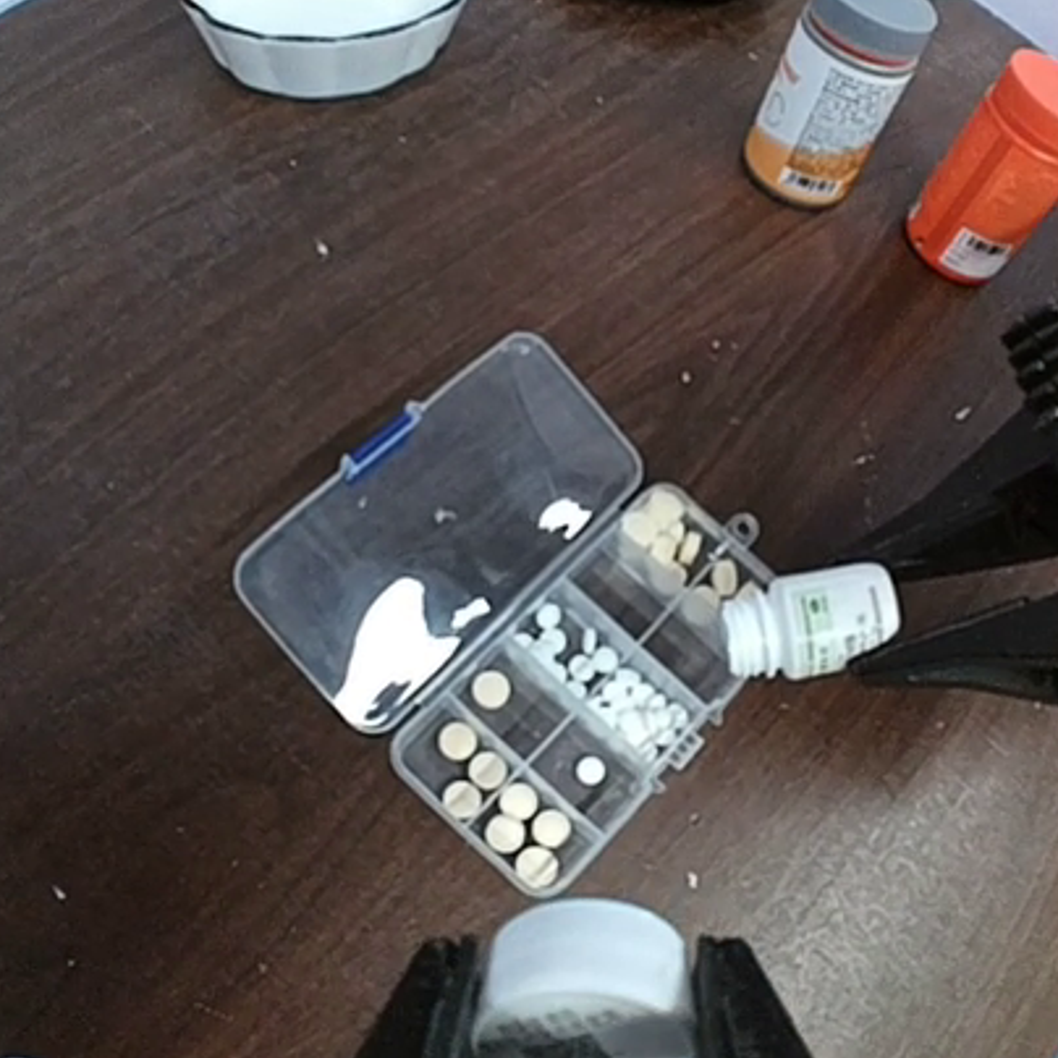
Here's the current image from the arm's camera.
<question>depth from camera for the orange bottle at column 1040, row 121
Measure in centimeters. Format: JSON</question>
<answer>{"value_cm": 29.4}</answer>
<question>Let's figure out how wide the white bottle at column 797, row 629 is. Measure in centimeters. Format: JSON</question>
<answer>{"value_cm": 2.7}</answer>
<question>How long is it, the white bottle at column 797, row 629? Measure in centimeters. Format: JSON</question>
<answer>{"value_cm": 4.8}</answer>
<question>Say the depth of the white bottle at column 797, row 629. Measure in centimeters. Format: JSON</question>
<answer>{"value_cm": 23.0}</answer>
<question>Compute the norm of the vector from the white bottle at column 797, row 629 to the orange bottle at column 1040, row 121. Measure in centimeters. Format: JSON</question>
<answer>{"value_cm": 23.6}</answer>
